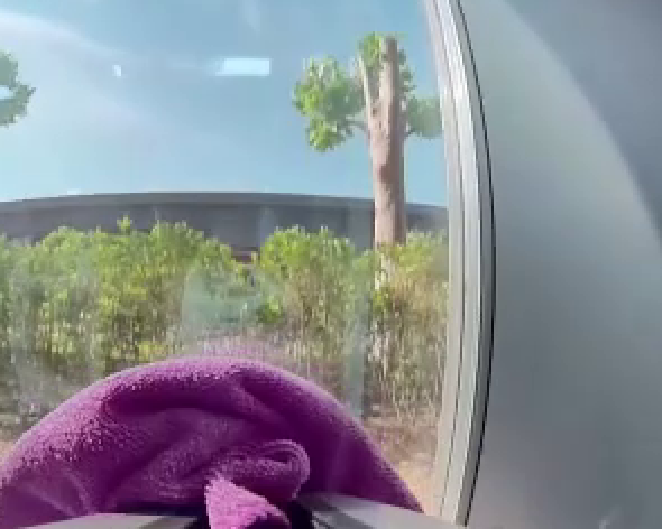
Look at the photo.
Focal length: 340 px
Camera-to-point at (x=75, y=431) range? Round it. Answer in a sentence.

It's about 7cm away.

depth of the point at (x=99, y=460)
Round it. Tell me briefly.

Approximately 7cm.

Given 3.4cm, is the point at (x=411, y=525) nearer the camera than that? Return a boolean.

false

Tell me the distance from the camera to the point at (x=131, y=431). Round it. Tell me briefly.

Roughly 8cm from the viewpoint.

